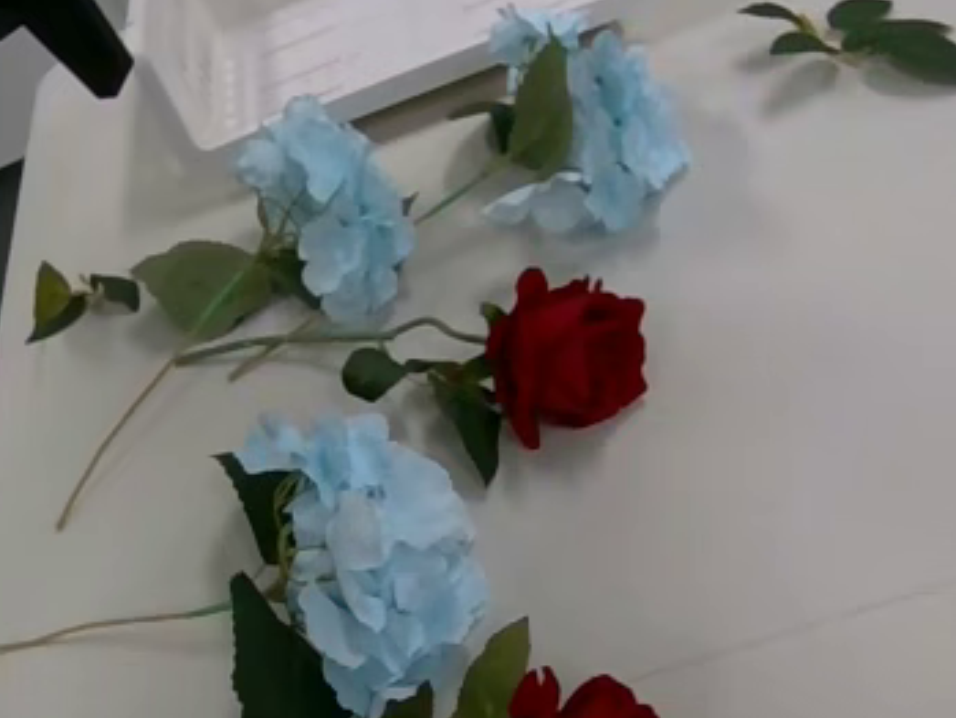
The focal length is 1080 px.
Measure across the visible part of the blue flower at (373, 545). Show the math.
Real size ≈ 13.6 cm
Endpoints: (331, 418), (420, 686)
Apparent size = √((420 − 331)² + (686 − 418)²) = 282 px
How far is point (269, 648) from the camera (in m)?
0.452
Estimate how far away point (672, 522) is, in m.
0.496
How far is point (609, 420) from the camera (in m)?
0.548
